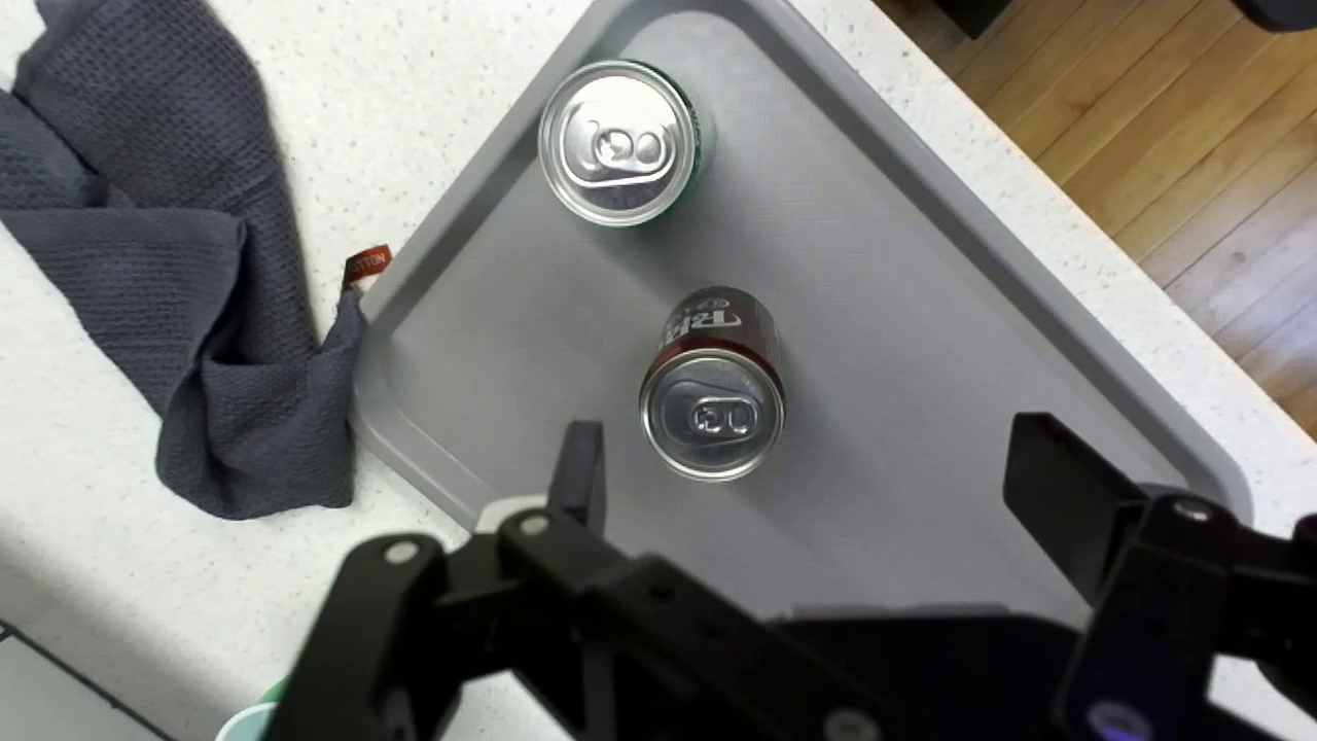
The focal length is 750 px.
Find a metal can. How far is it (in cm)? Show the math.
Pixel: (711, 389)
Edges: (642, 383), (781, 383)
Size in the image = 781 - 642 = 139 px
Real size ~ 5.2 cm
Distance = focal length * real size / size in the image = 750 * 5.2 / 139 = 28.1 cm
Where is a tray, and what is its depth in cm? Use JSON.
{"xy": [939, 338], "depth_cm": 37.0}
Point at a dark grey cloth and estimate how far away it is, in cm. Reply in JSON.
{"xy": [144, 188], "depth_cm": 37.7}
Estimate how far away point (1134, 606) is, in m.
0.09
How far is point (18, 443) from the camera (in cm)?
45.1
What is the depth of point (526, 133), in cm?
34.4
